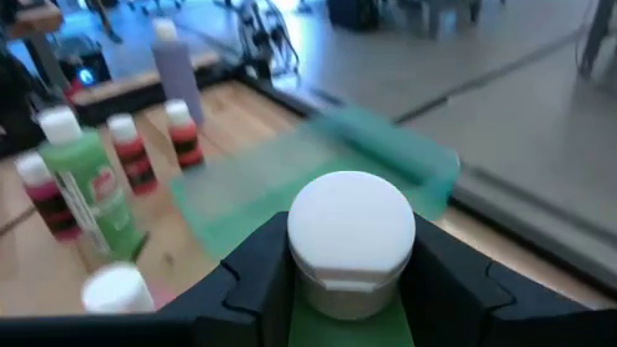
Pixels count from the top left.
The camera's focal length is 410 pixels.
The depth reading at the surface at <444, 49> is 307 cm.
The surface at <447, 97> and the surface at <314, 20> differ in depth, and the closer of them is the surface at <447, 97>.
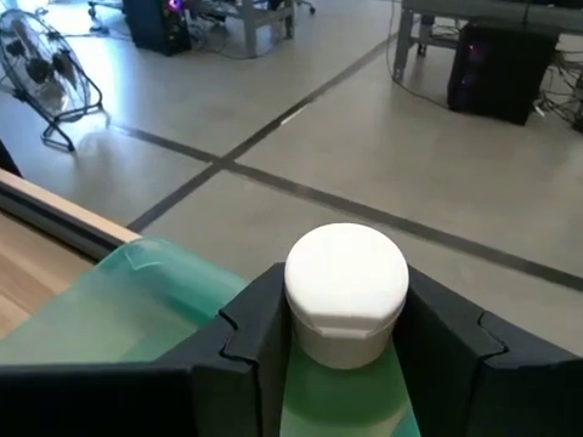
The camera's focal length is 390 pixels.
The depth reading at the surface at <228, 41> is 324 cm.
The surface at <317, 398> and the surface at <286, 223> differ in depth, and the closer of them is the surface at <317, 398>.
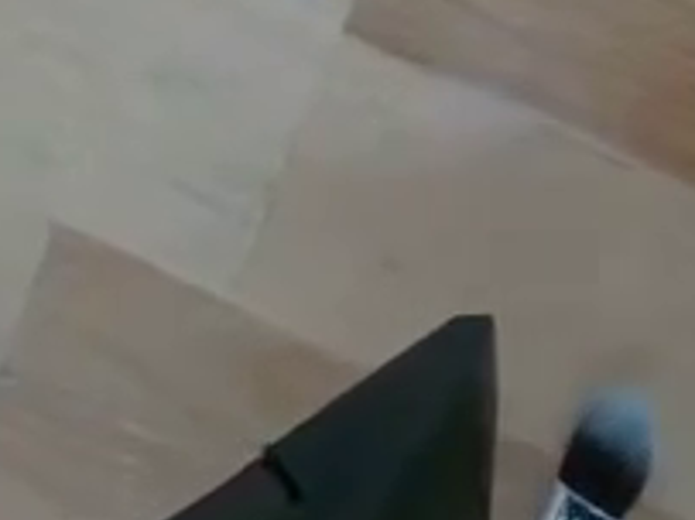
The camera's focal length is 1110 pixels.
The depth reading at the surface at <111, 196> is 12 cm.
